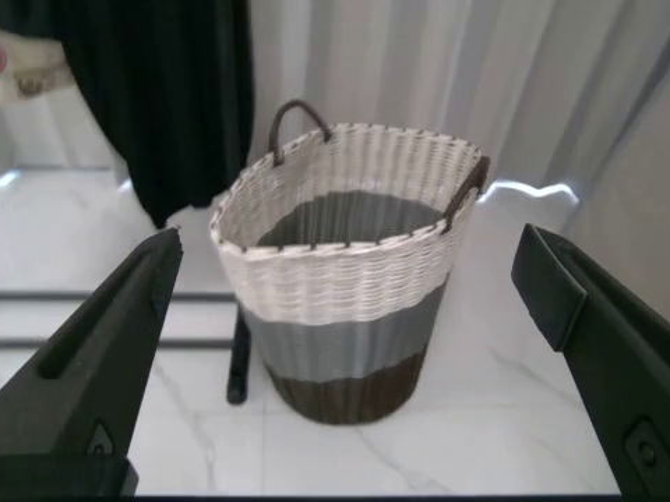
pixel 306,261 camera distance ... 55.4 centimetres.
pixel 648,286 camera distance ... 116.2 centimetres.
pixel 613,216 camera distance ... 128.4 centimetres.
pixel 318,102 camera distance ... 135.0 centimetres.
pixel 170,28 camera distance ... 57.5 centimetres.
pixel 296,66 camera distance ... 126.3 centimetres.
